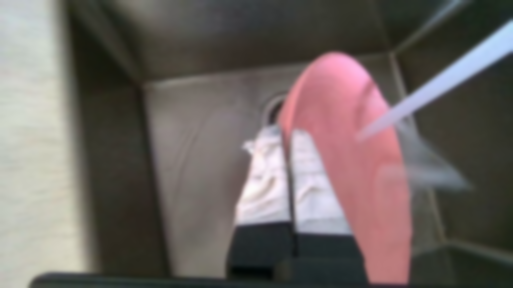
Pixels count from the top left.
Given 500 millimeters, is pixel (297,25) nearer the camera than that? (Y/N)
Y
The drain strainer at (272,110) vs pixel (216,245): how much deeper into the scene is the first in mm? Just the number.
60
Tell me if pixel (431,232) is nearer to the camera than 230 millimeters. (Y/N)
N
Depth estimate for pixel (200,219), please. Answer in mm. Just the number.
354
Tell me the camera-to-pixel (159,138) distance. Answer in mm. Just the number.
360
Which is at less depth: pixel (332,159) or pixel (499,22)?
pixel (332,159)
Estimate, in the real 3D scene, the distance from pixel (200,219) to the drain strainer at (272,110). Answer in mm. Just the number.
198
